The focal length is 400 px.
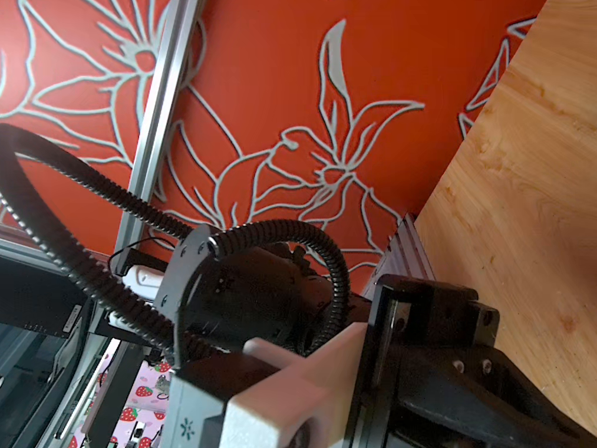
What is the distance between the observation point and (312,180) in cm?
68.7

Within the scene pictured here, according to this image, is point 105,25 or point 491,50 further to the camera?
point 105,25

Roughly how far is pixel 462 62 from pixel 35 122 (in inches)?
25.43

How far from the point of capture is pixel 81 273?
0.147m

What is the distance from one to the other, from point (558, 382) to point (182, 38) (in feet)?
1.910

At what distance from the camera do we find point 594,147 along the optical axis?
0.992ft

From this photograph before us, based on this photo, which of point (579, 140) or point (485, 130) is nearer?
point (579, 140)

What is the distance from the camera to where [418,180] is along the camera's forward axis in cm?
64.8

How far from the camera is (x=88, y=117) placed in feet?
2.226

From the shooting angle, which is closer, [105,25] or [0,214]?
[105,25]

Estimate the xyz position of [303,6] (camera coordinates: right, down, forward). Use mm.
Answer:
(15, -274, 559)

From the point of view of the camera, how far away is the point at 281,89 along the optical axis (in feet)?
2.021

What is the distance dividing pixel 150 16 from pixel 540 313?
1.922 feet

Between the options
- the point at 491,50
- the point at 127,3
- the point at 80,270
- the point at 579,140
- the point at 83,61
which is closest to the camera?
the point at 80,270

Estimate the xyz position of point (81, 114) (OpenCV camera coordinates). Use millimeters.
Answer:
(-309, -149, 677)

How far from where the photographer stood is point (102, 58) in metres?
0.628

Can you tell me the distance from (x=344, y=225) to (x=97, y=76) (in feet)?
1.381

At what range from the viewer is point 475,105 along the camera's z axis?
0.580 meters

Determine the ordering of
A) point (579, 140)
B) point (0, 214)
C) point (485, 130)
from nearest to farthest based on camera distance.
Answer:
point (579, 140)
point (485, 130)
point (0, 214)

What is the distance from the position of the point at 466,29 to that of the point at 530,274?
1.214ft

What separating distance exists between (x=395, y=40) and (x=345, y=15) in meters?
0.077

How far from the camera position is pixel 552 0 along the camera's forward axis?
0.432 m

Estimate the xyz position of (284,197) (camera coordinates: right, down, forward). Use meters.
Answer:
(-0.014, -0.043, 0.712)
